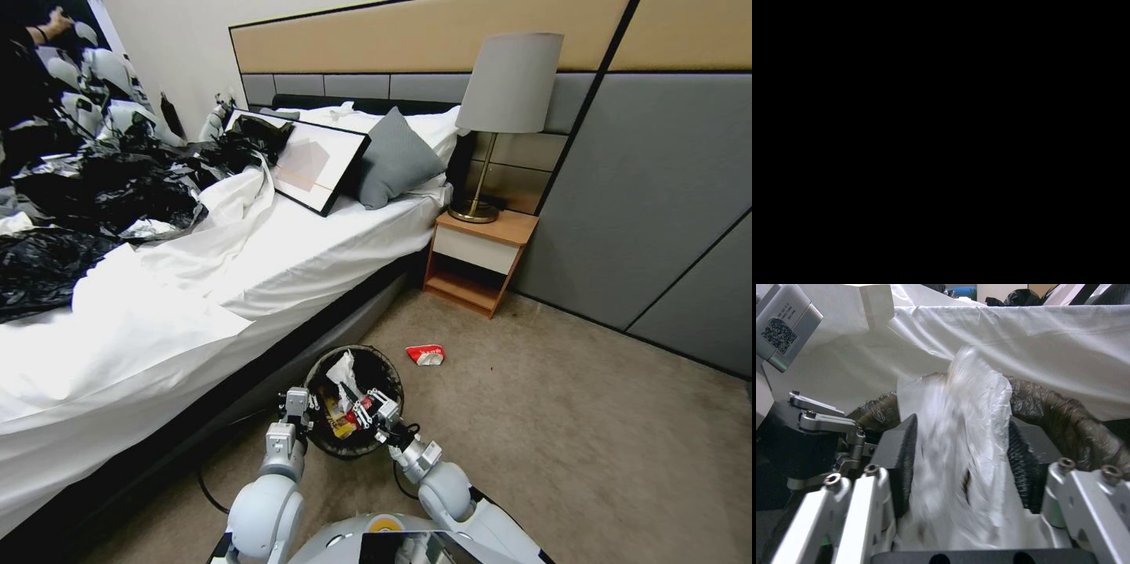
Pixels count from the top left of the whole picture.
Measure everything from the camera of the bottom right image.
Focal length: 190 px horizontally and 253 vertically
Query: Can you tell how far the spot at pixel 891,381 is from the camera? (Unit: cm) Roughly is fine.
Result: 41cm
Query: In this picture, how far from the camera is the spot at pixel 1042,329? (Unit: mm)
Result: 404mm
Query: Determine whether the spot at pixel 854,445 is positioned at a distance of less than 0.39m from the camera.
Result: yes
